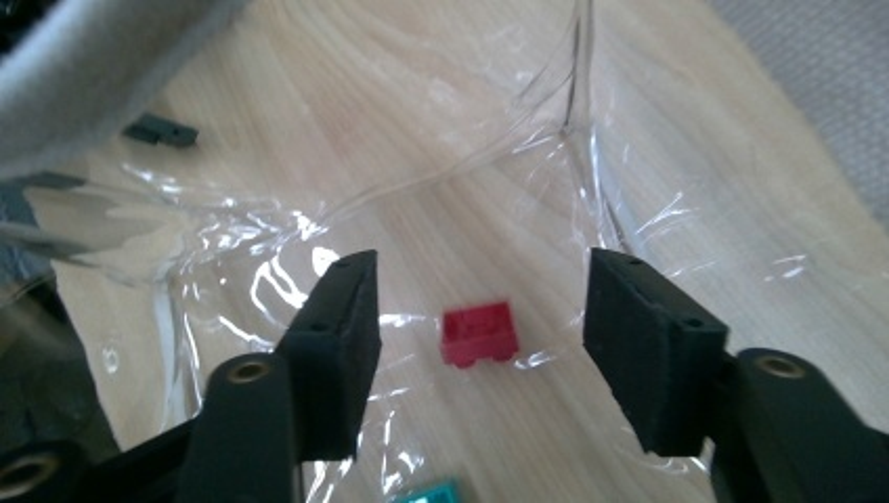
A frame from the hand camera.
How long is the red block at pixel x=476, y=332? Tell me briefly.
Answer:
0.032m, roughly.
In this image, is the red block at pixel x=476, y=332 narrower than 0.01m? Return a boolean.
Answer:
false
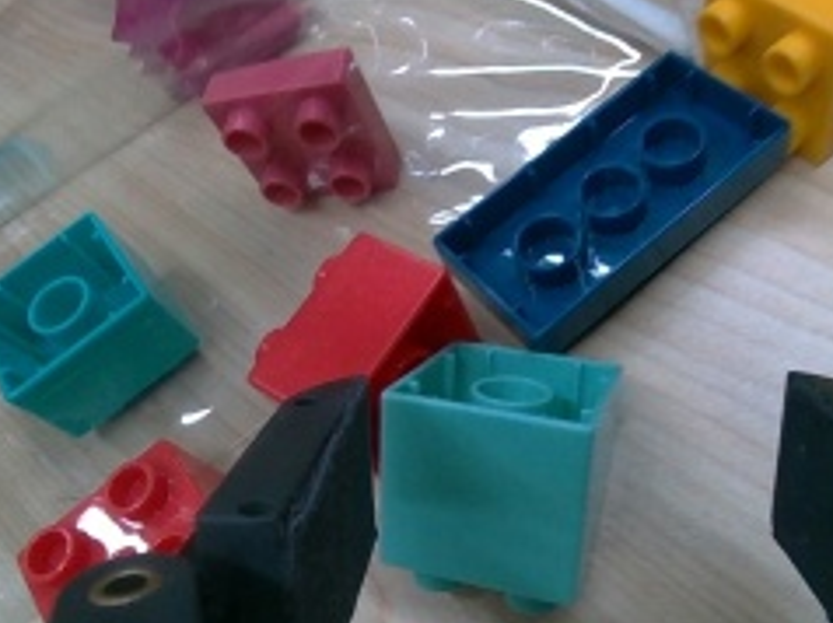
In this image, is the teal block at pixel x=85, y=334 narrower than 0.08m? Return a boolean.
Answer:
true
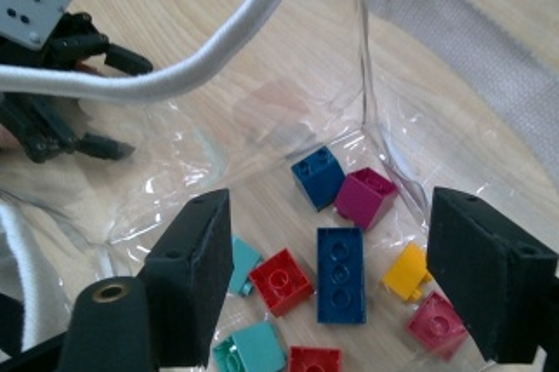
In this image, is the blue brick at pixel x=341, y=291 narrower than 0.01m? Return a boolean.
Answer:
false
